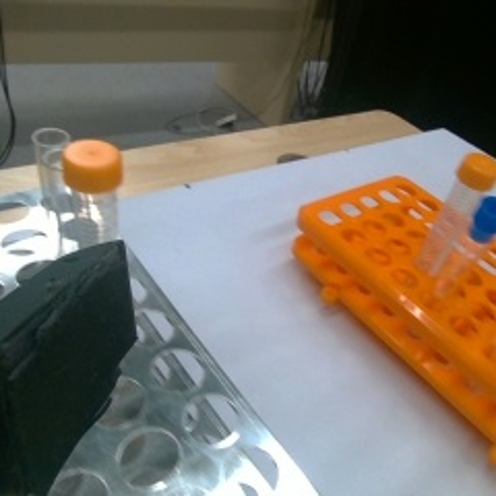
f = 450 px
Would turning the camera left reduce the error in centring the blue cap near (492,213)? no
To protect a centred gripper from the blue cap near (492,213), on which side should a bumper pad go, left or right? right
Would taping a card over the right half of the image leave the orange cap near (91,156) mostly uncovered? yes
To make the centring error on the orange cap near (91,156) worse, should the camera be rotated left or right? right
